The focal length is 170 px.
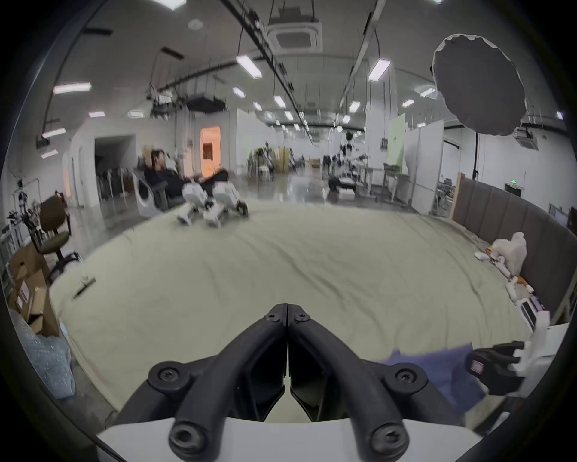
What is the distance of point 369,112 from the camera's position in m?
4.538

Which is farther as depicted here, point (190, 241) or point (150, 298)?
point (190, 241)

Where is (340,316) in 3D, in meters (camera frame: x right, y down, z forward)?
(0.100, 0.163, 0.293)

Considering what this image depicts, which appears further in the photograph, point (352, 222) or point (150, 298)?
point (352, 222)

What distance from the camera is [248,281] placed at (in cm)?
38.0

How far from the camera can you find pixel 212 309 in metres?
0.288

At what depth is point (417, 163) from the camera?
2.599 m

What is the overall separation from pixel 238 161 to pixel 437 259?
6.913 m

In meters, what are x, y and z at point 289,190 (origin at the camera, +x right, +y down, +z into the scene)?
(0.015, -1.010, 4.155)

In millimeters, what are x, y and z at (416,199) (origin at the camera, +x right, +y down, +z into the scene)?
(2516, -624, 2714)

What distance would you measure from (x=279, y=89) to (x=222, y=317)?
7.792 metres

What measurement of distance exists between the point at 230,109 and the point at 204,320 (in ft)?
25.417

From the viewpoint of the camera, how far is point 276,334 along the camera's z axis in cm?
7.7

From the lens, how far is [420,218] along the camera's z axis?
2.941 feet

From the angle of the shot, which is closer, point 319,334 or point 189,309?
point 319,334

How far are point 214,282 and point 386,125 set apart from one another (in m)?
6.534

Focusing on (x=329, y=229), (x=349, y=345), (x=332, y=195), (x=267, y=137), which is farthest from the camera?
(x=267, y=137)

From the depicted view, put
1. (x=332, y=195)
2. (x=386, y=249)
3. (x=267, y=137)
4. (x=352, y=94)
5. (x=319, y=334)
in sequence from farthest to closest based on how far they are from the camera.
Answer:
1. (x=267, y=137)
2. (x=352, y=94)
3. (x=332, y=195)
4. (x=386, y=249)
5. (x=319, y=334)

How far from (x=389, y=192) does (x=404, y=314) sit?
485.1 centimetres

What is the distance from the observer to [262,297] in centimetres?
33.6

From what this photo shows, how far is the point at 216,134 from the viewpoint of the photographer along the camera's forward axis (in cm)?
596.6

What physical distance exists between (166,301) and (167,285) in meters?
0.056

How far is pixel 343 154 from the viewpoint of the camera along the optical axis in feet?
11.954
